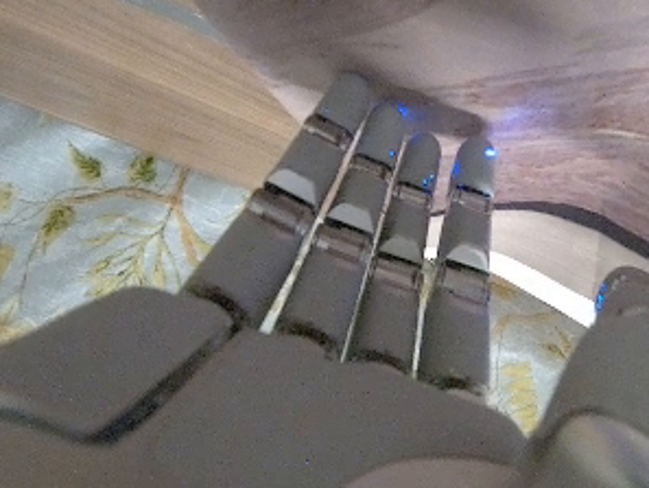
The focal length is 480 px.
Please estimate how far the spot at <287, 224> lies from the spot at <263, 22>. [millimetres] roughly 79mm
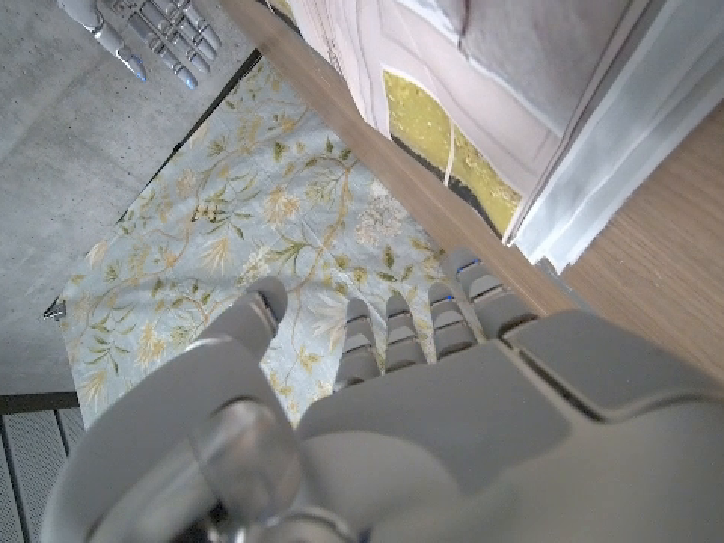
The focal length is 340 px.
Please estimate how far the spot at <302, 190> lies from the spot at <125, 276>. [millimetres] roughly 547mm
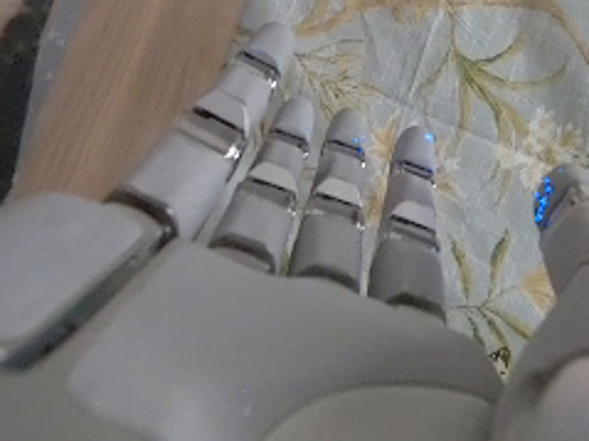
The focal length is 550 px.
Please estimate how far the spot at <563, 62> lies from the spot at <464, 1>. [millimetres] roughly 110mm
